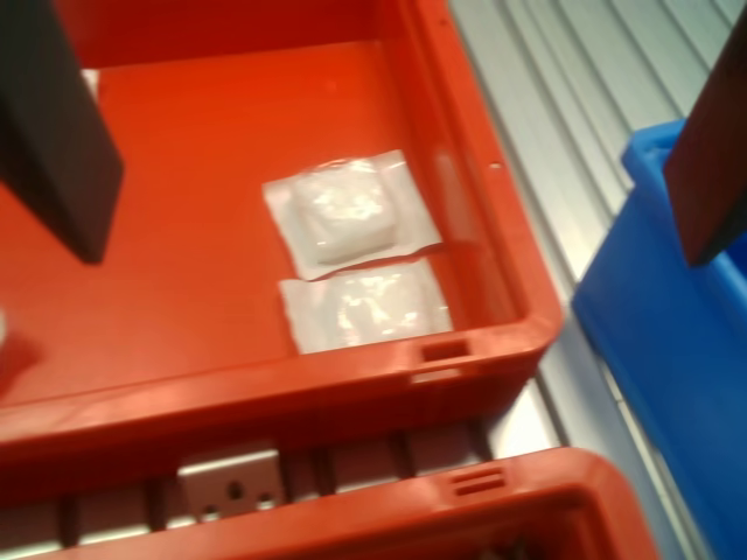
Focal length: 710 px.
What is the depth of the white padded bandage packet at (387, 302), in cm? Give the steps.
True size ≈ 8.4 cm
Edges: (288, 318), (442, 294)
Size in pixels = √((442 − 288)² + (318 − 294)²) = 156 px
Depth = focal length × true size / size in pixels = 710 × 8.4 / 156 = 38.2 cm
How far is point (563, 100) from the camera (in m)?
0.483
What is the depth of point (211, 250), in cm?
40.4
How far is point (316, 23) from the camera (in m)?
0.478
